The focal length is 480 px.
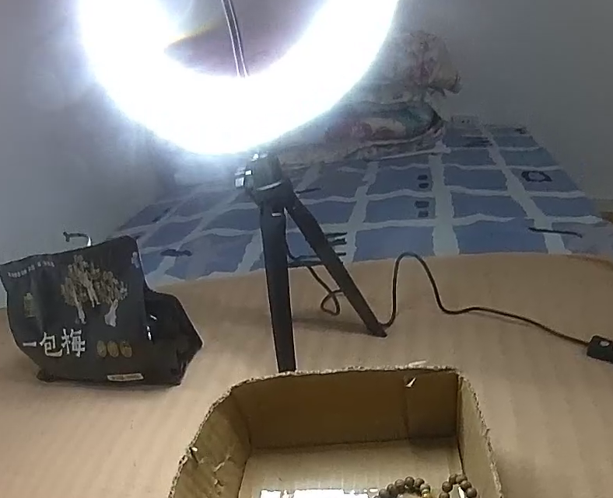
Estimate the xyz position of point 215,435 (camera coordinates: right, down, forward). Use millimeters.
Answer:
(-62, 117, 291)

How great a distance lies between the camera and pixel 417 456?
0.952ft

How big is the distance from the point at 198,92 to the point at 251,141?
6.1 centimetres

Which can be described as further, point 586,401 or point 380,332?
point 380,332

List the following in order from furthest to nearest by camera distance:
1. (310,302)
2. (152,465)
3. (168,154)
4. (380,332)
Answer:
(168,154), (310,302), (380,332), (152,465)

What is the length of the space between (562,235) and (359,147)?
2.008 ft

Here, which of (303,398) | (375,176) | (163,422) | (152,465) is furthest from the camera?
(375,176)

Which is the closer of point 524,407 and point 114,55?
point 524,407

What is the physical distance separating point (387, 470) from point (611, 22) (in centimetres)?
157.9

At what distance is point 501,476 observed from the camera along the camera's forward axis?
26.6 cm

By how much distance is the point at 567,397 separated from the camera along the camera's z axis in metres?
0.318

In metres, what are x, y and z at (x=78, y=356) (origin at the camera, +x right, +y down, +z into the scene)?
(-0.248, 0.096, 0.464)

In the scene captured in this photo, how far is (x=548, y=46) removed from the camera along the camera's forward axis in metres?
1.311

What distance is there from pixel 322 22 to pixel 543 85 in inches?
53.43

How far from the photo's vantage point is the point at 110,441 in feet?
1.251

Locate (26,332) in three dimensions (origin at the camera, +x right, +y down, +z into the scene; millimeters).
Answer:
(-331, 69, 486)

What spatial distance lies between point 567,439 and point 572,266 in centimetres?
29.1

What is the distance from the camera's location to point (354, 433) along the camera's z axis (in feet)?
1.026

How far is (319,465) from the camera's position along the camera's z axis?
301mm

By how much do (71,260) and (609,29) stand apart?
158.8cm

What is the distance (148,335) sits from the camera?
418 mm

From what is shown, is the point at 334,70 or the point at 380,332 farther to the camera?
the point at 380,332

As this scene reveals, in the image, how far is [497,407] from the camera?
1.068ft
